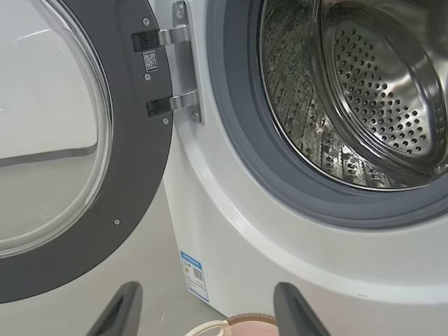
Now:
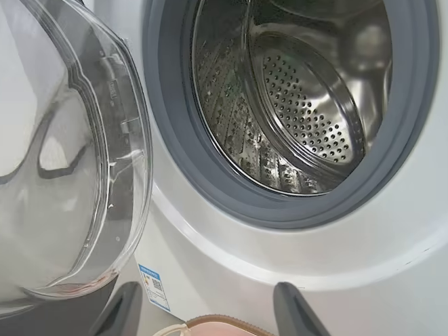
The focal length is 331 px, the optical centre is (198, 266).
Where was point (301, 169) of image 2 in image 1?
[368, 158]
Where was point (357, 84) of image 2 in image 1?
[446, 65]
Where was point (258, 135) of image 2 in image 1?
[321, 119]
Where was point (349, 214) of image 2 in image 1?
[439, 218]
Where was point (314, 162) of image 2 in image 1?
[383, 152]
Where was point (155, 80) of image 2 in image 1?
[218, 51]
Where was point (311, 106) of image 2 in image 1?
[386, 88]
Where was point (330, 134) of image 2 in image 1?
[405, 121]
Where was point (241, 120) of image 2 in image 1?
[304, 101]
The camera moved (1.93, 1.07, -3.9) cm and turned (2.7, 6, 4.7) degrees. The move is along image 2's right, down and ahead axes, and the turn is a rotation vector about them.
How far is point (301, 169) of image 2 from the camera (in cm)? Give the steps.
In image 1: (368, 158)
Lens distortion: small
Without the rotation = (368, 158) rotated by (-2.7, -6, -4.7) degrees = (316, 168)
Parallax in x = 316 - 301 = 15 px
Pixels from centre = 316 - 198 = 118 px
Depth = (focal length * move right - pixels from centre * move ahead) / parallax = (331 * 1.93 - 118 * (-3.9)) / 15 = (638.83 - (-460.2)) / 15 = 1099.03 / 15 = 73.3 cm
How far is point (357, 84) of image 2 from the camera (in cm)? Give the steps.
In image 1: (446, 65)
Lens distortion: too large to triangulate
Estimated depth ~ 61.1 cm
